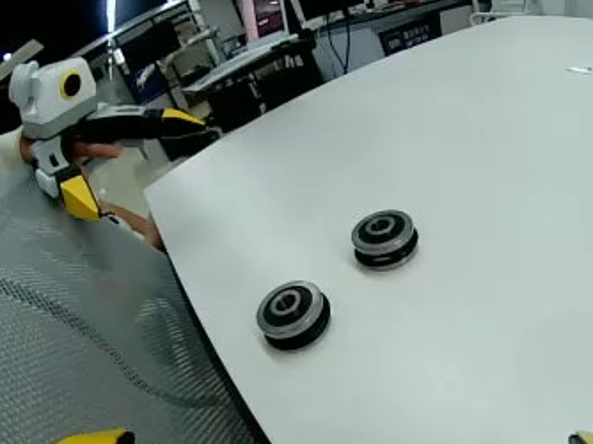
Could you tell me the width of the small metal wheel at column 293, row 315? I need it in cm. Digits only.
5.0
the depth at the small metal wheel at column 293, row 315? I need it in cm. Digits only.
26.3
